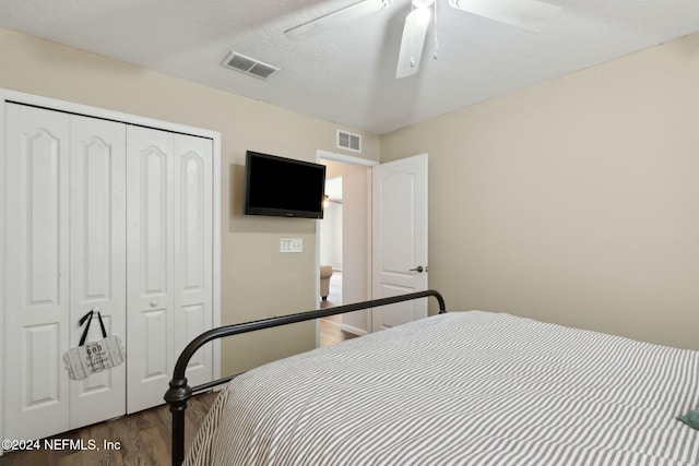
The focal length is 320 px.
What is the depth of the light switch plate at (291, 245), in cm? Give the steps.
Opposite edges: (279, 245), (303, 245)
Real size ≈ 22.7 cm
Size in pixels = 303 - 279 = 24 px
Distance from the camera = focal length × real size / size in pixels = 320 × 22.7 / 24 = 302.7 cm
